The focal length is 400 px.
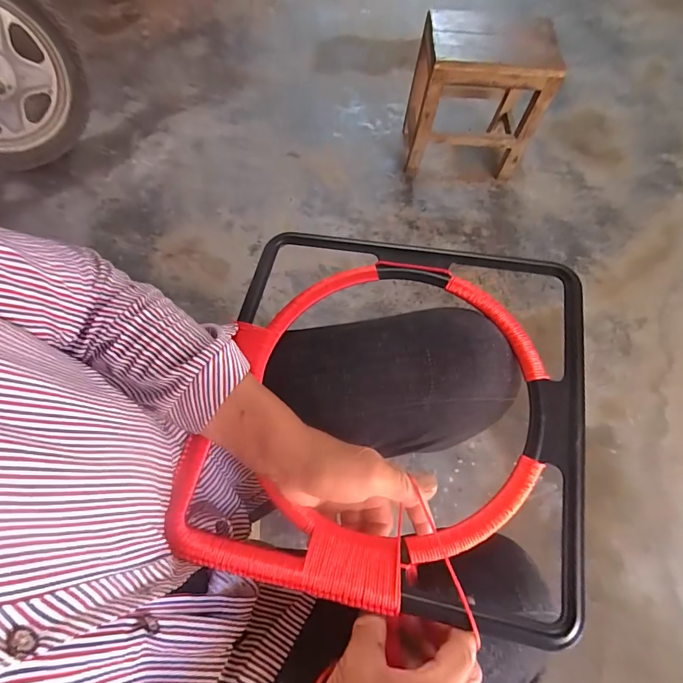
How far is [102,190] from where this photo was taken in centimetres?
103.1

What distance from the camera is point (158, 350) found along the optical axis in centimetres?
32.0

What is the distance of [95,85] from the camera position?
1.190 metres

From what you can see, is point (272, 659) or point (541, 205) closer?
point (272, 659)

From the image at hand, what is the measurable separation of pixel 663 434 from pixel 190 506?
90.5cm

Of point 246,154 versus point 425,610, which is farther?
point 246,154

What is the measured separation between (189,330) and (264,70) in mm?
1169

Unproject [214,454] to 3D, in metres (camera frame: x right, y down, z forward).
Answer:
(-0.118, 0.105, 0.375)

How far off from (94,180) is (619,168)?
1418mm

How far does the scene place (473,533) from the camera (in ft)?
1.029

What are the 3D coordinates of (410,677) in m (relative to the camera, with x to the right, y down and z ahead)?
(0.043, 0.211, 0.254)

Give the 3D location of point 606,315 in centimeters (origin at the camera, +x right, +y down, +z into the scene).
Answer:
(59.5, -5.7, 90.7)

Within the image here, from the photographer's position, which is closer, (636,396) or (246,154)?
(636,396)

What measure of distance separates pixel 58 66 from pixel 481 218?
108.6cm

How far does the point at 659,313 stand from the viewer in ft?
3.006

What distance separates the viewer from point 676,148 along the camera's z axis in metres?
1.120

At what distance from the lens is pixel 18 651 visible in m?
0.189

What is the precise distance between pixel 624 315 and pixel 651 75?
96.7cm

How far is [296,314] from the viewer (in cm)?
40.6

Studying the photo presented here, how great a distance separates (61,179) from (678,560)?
5.177ft

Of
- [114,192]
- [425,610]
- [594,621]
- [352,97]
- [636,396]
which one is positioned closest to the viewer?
[425,610]

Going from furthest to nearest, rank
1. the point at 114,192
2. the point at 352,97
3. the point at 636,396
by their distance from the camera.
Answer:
the point at 352,97, the point at 114,192, the point at 636,396

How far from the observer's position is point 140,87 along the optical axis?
1216 mm
